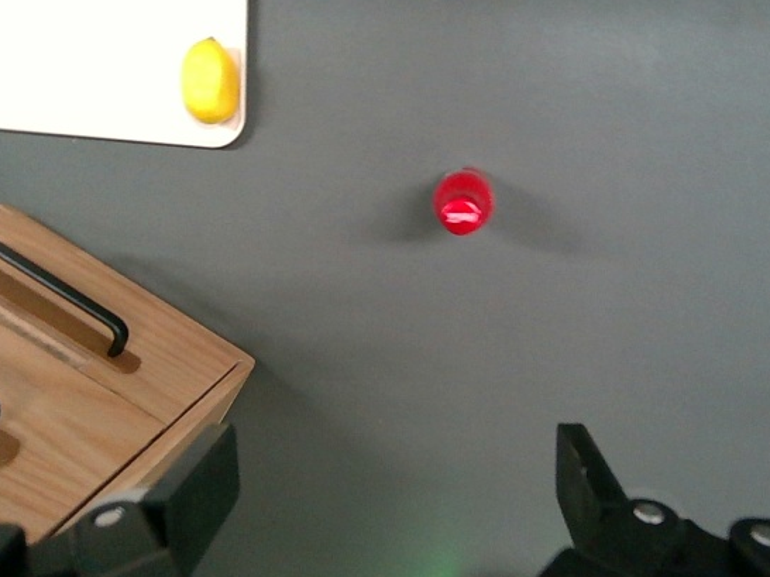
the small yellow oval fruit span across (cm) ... 5.3
